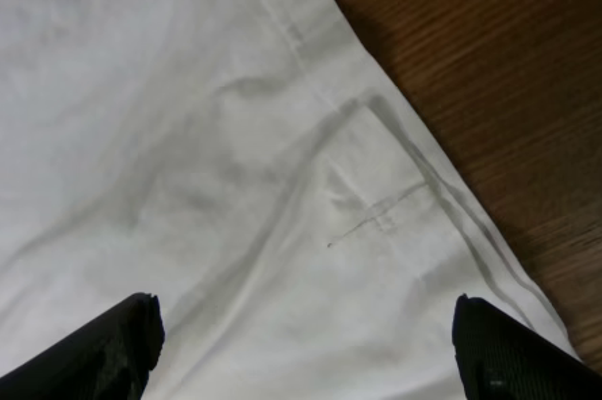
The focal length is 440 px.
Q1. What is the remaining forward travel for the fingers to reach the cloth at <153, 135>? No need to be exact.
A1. 11 cm

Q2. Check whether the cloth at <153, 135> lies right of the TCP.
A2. nope

